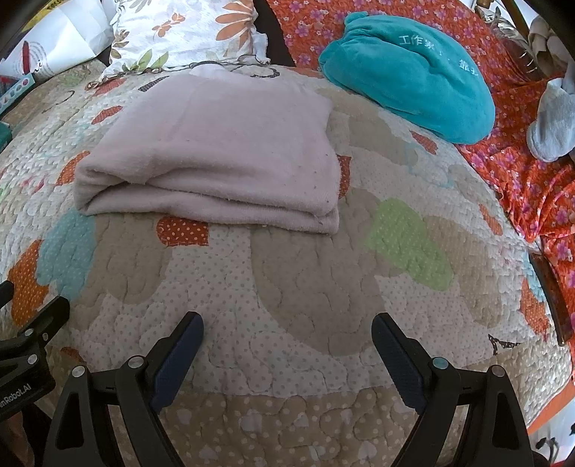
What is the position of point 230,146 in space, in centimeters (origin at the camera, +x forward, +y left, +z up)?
(15.1, 4.0, 6.2)

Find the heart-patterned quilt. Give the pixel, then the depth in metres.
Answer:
(310, 276), 0.141 metres

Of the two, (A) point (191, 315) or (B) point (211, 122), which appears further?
(B) point (211, 122)

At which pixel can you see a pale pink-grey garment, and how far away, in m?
(216, 157), 0.142 m

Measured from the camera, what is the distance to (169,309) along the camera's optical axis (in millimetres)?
113

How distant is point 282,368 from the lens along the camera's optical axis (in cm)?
10.7

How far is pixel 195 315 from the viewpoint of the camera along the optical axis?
0.098 m

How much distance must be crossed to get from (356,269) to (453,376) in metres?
0.102

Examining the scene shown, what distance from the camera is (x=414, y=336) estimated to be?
0.125 meters

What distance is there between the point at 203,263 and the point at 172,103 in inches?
5.94

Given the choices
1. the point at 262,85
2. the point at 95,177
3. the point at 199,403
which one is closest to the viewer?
the point at 199,403

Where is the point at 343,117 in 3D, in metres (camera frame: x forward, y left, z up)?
(0.303, -0.082, 0.174)

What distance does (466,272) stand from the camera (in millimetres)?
168

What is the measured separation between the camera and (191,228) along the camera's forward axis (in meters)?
0.147

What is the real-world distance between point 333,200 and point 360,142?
6.51 inches

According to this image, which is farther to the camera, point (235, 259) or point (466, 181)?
point (466, 181)

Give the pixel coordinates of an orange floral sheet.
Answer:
(534, 179)

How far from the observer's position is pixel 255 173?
5.89 inches

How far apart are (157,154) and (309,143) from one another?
0.367 feet

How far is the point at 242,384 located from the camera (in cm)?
9.9
